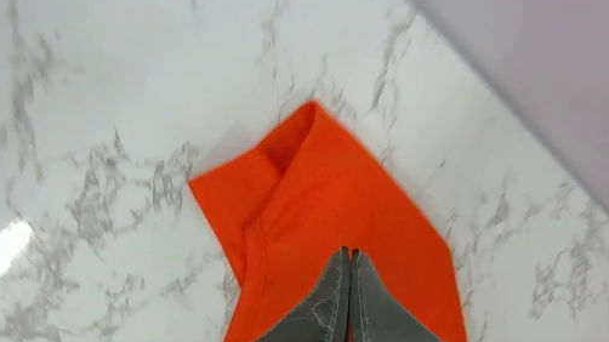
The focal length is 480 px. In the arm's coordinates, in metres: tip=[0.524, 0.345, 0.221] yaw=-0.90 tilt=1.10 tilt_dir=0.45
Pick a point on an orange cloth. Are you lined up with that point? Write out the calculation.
Orange cloth: at (307, 194)
Spot straight below the gripper: (242, 280)
Offset right in the picture ≈ 0.041 m
Offset up in the picture ≈ 0.060 m
Picture right, in the arm's axes = (cos(yaw), sin(yaw)) = (cos(-0.90), sin(-0.90)) = (0.622, -0.783)
Picture up, in the arm's axes = (-sin(yaw), cos(yaw)) = (0.783, 0.622)
Move = offset right × picture right + offset up × picture up = 0.041 × (0.622, -0.783) + 0.060 × (0.783, 0.622) = (0.072, 0.005) m
Target = tip + move = (0.524, 0.345) + (0.072, 0.005) = (0.596, 0.350) m
Length of the move = √(0.072² + 0.005²) = 0.072 m
Lined up (within 0.02 m)? 0.072 ≥ 0.02, so no
